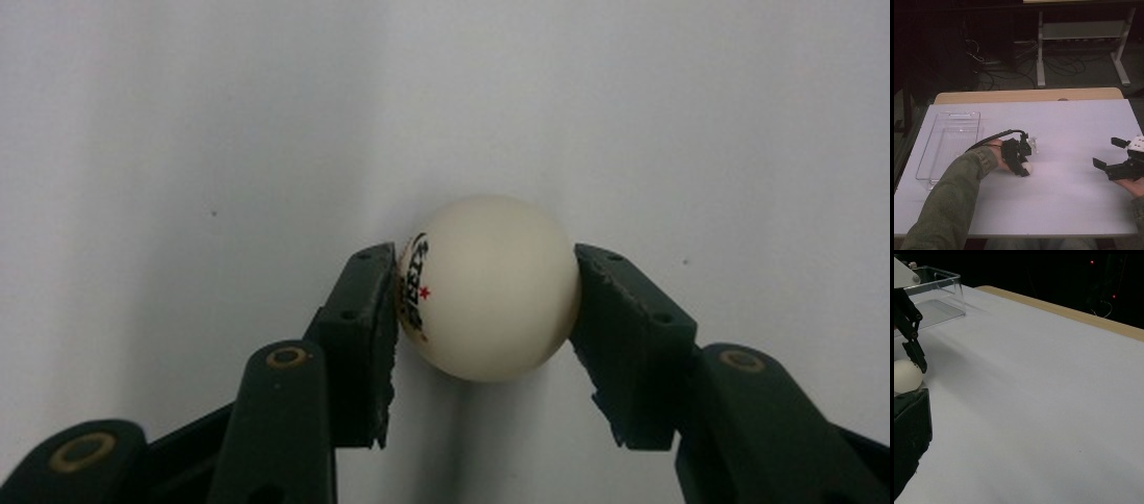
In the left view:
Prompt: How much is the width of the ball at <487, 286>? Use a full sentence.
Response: A gripper closing on the ball at <487, 286> needs an opening of about 3.3 centimeters.

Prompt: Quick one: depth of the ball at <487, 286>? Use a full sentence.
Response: The scene depth at the ball at <487, 286> is 7.5 centimeters.

